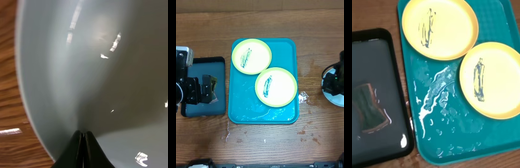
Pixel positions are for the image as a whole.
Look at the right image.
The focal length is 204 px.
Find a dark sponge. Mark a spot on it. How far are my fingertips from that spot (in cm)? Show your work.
Where the fingertips would meet: at (435, 152), depth: about 9.5 cm
Dark sponge: at (368, 108), depth: about 42.5 cm
Ahead = object depth - fingertip depth = 42.5 - 9.5 = 33.0 cm
Right of the fingertips: about -14.2 cm
Down from the fingertips: about 2.5 cm
Straight-line distance = sqrt(ahead^2 + right^2 + down^2) = sqrt(33.0^2 + (-14.2)^2 + 2.5^2) = 36.0 cm
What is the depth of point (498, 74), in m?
0.501
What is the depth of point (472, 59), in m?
0.494
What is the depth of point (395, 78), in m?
0.451
